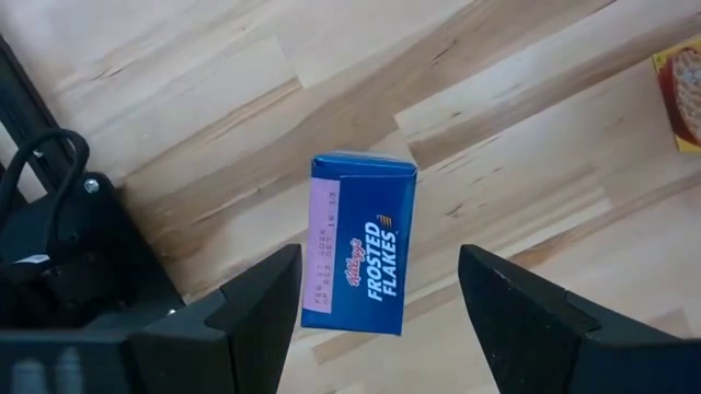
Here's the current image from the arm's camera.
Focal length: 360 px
> how much to nudge the hand left or right for the box @ (364, 184)
Measure in cm.
left 0.6cm
> by how far is the box @ (364, 184) above or below the gripper axis in the wrist cam image
Measure in cm.
up 1.3cm
> Quick check: fingertips to the box @ (364, 184), along the approach axis, how far? Measure in cm.
approx. 3.8cm
